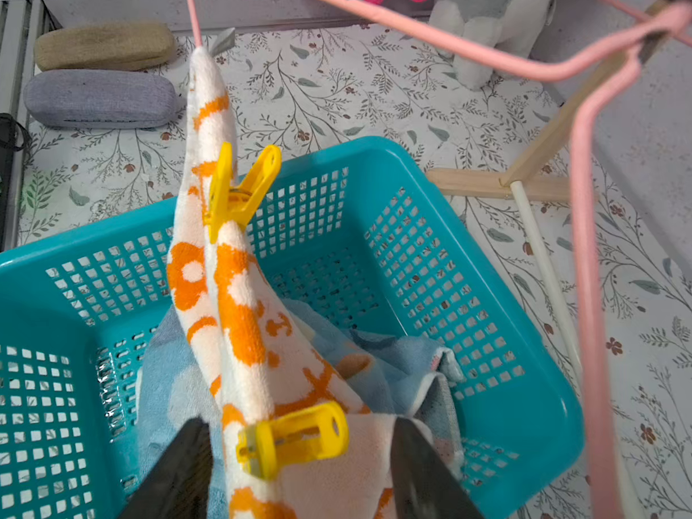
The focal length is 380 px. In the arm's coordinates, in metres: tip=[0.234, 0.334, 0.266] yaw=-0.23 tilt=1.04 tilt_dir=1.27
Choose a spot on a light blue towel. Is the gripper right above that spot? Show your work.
Light blue towel: at (400, 372)
Where the gripper would land: (264, 475)
Offset right in the image: about 0.108 m
Offset up in the image: about 0.068 m
Image right, in the arm's axes = (cos(yaw), sin(yaw)) = (cos(-0.23), sin(-0.23)) = (0.974, -0.228)
Image up, in the arm's axes = (-sin(yaw), cos(yaw)) = (0.228, 0.974)
Move = offset right * image right + offset up * image up = 0.108 * (0.974, -0.228) + 0.068 * (0.228, 0.974) = (0.121, 0.042) m
Goal = tip + move = (0.234, 0.334) + (0.121, 0.042) = (0.355, 0.376) m
Distance to move = sqrt(0.121^2 + 0.042^2) = 0.128 m
Lined up (within 0.02 m)? 0.128 >= 0.02, so no
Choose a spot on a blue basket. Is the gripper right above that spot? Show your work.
Blue basket: at (366, 247)
Where the gripper would land: (264, 475)
Offset right in the image: about 0.096 m
Offset up in the image: about 0.192 m
Image right, in the arm's axes = (cos(yaw), sin(yaw)) = (cos(-0.23), sin(-0.23)) = (0.974, -0.228)
Image up, in the arm's axes = (-sin(yaw), cos(yaw)) = (0.228, 0.974)
Move = offset right * image right + offset up * image up = 0.096 * (0.974, -0.228) + 0.192 * (0.228, 0.974) = (0.137, 0.165) m
Goal = tip + move = (0.234, 0.334) + (0.137, 0.165) = (0.371, 0.499) m
Distance to move = sqrt(0.137^2 + 0.165^2) = 0.214 m
Lined up (within 0.02 m)? 0.214 >= 0.02, so no
